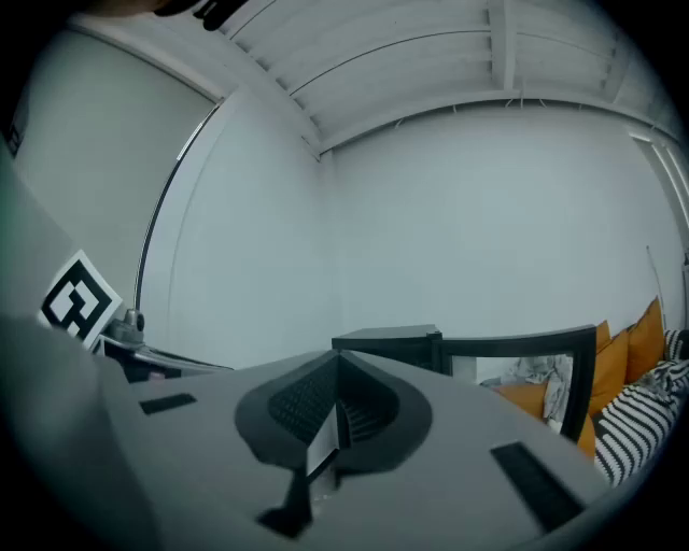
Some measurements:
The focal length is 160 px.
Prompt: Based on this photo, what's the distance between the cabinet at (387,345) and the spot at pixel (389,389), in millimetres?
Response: 489 mm

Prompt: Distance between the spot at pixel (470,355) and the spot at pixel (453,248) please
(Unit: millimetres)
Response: 743 mm

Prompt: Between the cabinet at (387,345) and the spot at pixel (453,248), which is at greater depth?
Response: the spot at pixel (453,248)

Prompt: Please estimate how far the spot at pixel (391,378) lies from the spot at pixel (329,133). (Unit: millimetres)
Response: 1989 mm

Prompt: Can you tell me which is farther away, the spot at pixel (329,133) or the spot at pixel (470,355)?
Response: the spot at pixel (329,133)

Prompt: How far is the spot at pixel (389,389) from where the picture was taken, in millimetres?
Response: 63 mm

